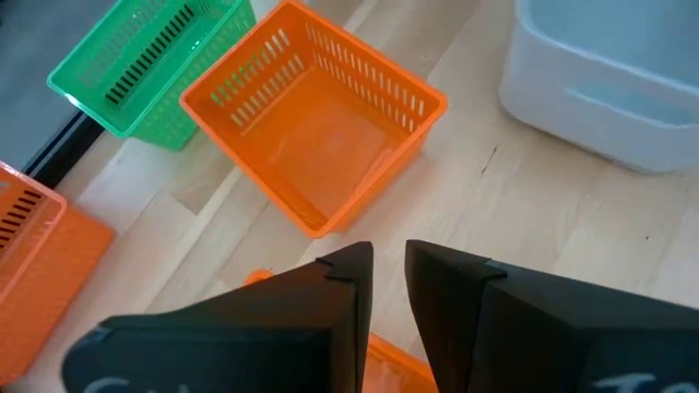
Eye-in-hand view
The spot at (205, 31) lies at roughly 13.7 inches from the camera.
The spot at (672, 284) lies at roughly 7.9 inches from the camera.
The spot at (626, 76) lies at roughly 6.7 inches from the camera.
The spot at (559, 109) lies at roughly 8.5 inches from the camera.
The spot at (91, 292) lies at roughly 10.7 inches from the camera.
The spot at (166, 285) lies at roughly 10.3 inches from the camera.
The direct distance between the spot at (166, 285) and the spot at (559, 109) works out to 11.6 inches.
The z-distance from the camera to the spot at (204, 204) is 11.0 inches.
